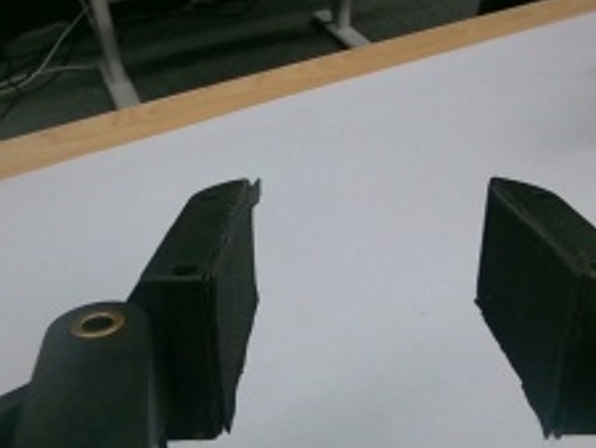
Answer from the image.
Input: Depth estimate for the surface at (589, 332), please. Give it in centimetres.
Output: approximately 7.8 centimetres
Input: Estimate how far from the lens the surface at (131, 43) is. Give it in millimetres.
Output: approximately 1983 millimetres
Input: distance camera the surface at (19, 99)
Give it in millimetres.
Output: approximately 1741 millimetres
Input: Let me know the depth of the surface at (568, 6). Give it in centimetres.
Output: approximately 58.6 centimetres
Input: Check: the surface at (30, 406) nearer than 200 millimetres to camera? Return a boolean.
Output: true
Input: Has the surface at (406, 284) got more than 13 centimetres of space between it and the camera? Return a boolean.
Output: true
